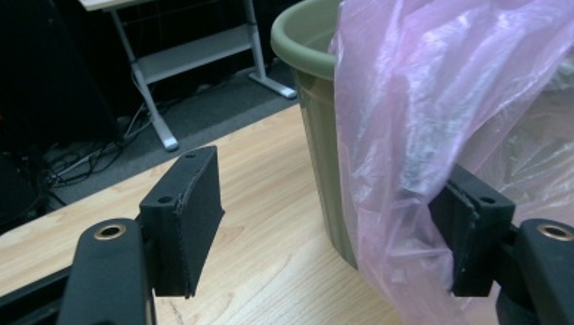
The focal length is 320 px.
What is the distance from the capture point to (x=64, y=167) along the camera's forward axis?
167.9 cm

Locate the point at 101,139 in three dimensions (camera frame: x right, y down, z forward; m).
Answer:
(-0.945, -0.116, 1.619)

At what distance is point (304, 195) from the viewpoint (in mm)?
368

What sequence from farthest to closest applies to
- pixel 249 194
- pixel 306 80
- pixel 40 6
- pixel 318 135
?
pixel 40 6 > pixel 249 194 > pixel 318 135 > pixel 306 80

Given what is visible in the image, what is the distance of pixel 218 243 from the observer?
12.92 inches

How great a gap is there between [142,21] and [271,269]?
6.211 ft

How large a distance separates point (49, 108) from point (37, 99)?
5.8 cm

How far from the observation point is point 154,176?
43.4 centimetres

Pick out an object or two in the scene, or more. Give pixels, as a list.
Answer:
- bag (450,99)
- bin (318,83)

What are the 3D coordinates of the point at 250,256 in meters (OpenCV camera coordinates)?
(-0.035, 0.091, 0.310)

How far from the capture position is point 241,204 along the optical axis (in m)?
0.369

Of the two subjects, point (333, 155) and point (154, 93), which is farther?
point (154, 93)

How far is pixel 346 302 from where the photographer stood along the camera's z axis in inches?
10.31

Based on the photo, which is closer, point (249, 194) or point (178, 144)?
point (249, 194)

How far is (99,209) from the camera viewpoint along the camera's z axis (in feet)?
1.295

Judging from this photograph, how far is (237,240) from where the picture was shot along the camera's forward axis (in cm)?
32.7

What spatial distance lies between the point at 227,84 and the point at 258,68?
26.0cm

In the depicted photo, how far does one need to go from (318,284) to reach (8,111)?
6.286 feet
